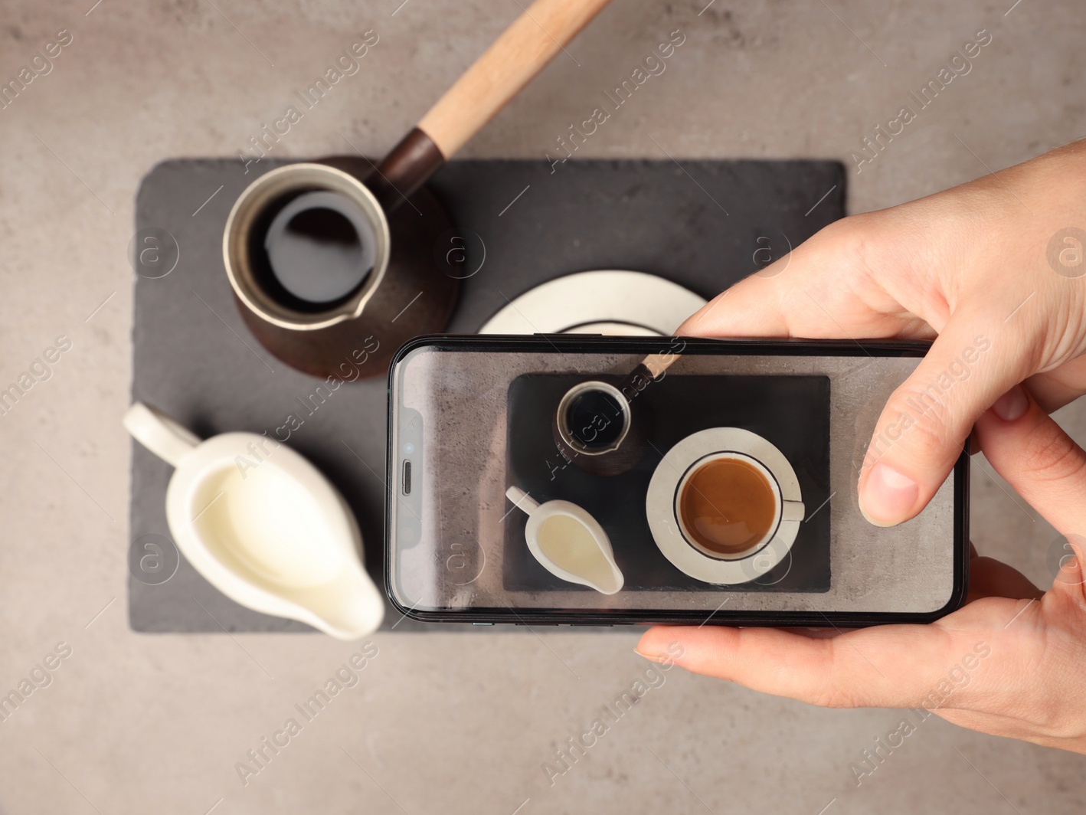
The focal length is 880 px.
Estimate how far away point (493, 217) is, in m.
0.311
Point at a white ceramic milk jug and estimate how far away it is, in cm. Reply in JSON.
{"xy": [263, 525], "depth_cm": 29.7}
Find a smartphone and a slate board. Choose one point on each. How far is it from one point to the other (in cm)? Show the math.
Smartphone: pixel (655, 482), depth ≈ 24.6 cm
Slate board: pixel (520, 257), depth ≈ 31.0 cm
Difference in the image plane ≈ 8.6 cm
Depth difference = 31.0 − 24.6 = 6.4 cm
Total distance = √(difference in the image plane² + depth difference²) = √(8.6² + 6.4²) = 10.7 cm
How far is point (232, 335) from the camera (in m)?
0.315
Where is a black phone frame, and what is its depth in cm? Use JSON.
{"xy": [668, 613], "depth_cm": 24.4}
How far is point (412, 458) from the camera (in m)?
0.239
